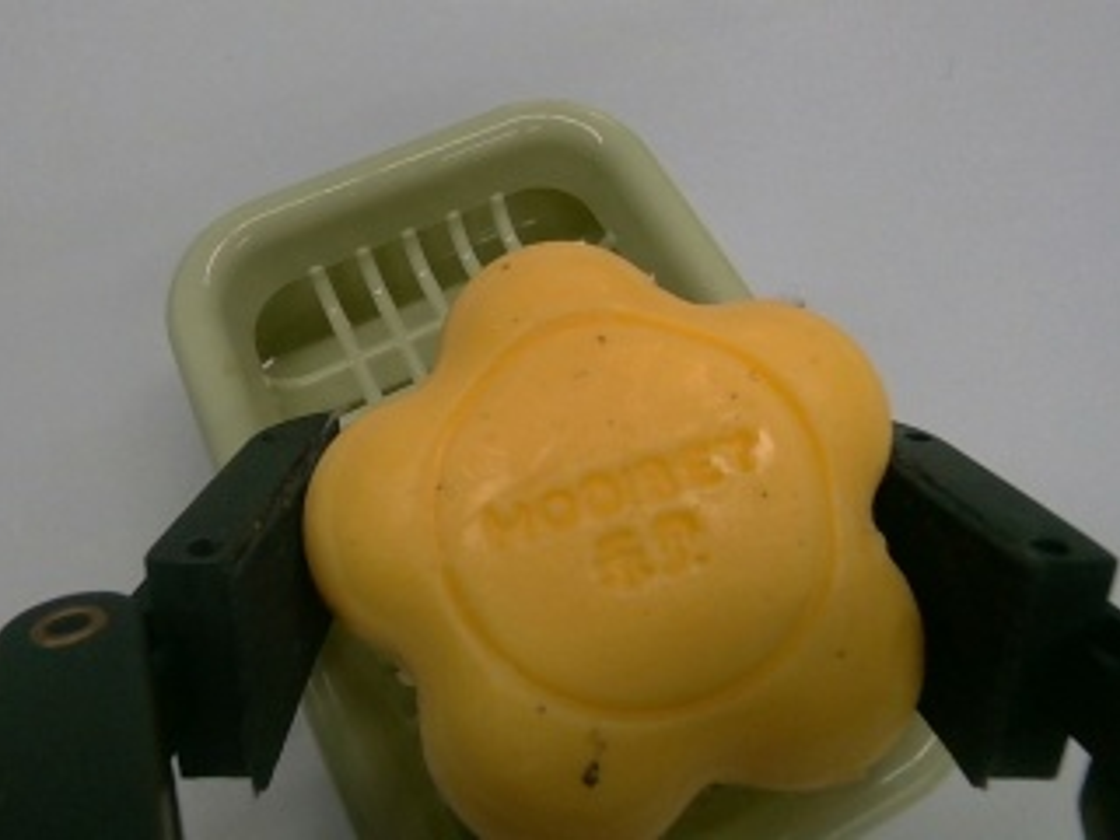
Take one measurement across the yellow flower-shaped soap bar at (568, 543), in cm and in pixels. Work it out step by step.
Real size ≈ 5.3 cm
Edge pixels: (319, 580), (869, 500)
Size in the image = √((869 - 319)² + (580 - 500)²) = 556 px
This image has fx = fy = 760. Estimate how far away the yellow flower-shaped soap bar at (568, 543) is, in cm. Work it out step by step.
Depth = focal length · real size / size in the image = 760 · 5.3 / 556 = 7.2 cm
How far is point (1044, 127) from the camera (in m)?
0.173
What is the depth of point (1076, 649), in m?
0.066
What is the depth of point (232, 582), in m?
0.065
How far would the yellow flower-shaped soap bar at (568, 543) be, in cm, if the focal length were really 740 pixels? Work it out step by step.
Depth = focal length · real size / size in the image = 740 · 5.3 / 556 = 7.1 cm
